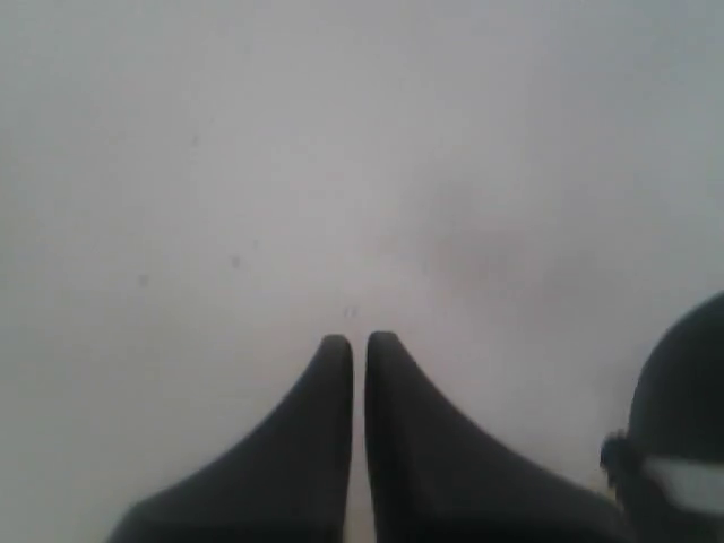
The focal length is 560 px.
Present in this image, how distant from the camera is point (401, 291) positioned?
2.022 ft

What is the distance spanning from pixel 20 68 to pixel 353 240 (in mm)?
380

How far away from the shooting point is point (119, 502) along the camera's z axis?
1.986ft

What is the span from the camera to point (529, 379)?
2.136 feet

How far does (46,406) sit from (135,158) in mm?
274

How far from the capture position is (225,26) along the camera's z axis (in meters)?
0.560

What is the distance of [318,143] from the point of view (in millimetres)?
572

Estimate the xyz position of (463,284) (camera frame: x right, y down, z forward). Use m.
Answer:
(0.116, 0.043, 0.626)

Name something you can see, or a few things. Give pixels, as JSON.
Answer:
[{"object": "helmet", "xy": [679, 420]}]

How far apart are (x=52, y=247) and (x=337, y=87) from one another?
0.337 meters

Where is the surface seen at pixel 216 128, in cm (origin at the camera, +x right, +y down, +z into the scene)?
(-14.7, -12.1, 57.3)

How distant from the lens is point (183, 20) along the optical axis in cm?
56.0

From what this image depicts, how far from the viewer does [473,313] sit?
2.084 feet

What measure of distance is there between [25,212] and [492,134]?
490 mm

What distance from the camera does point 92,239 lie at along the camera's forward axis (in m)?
0.580
